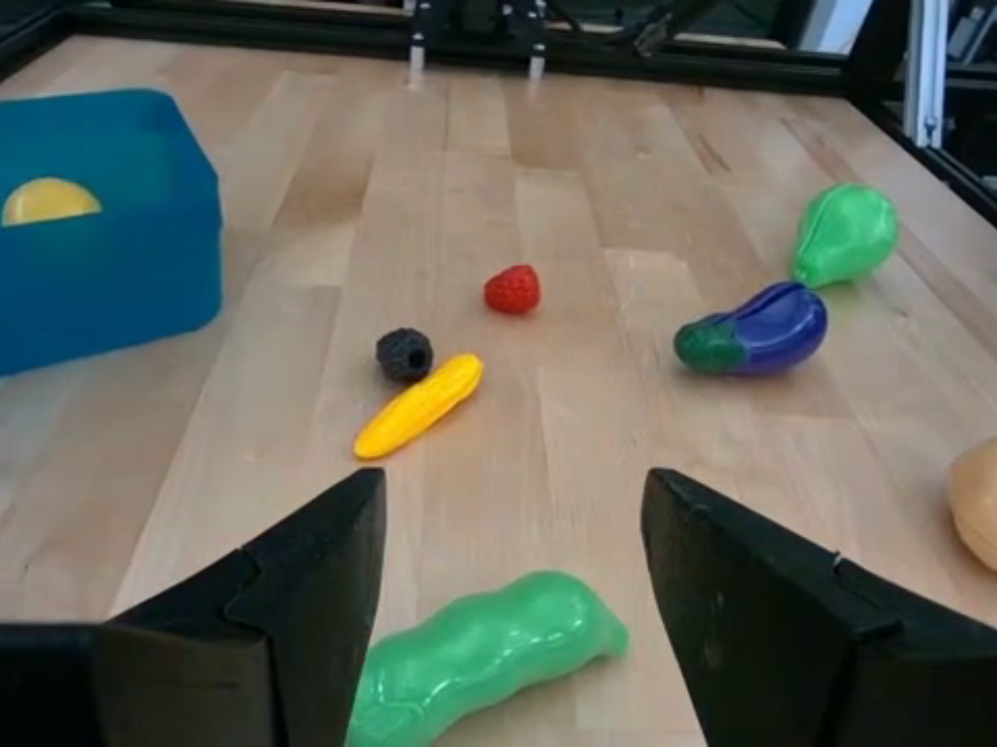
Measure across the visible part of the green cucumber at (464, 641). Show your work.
Real span ≈ 2.9 cm
Edge pixels: (446, 603), (494, 705)
Apparent span = √((494 - 446)² + (705 - 603)²) = 113 px
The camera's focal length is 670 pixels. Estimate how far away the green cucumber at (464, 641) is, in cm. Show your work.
Distance from the camera = focal length × real span / apparent span = 670 × 2.9 / 113 = 17.2 cm
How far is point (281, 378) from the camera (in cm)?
28.2
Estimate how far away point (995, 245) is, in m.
0.423
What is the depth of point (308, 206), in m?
0.393
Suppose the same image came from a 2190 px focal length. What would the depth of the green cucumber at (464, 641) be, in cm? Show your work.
Distance from the camera = focal length × real span / apparent span = 2190 × 2.9 / 113 = 56.2 cm
